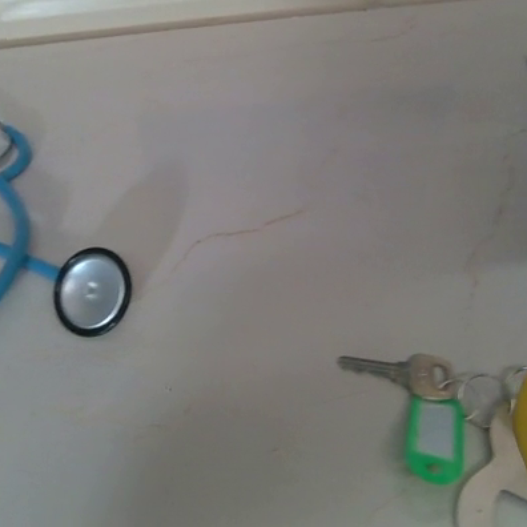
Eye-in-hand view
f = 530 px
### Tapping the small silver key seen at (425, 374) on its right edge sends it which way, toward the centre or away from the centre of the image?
toward the centre

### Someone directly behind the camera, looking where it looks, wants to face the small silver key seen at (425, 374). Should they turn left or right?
right

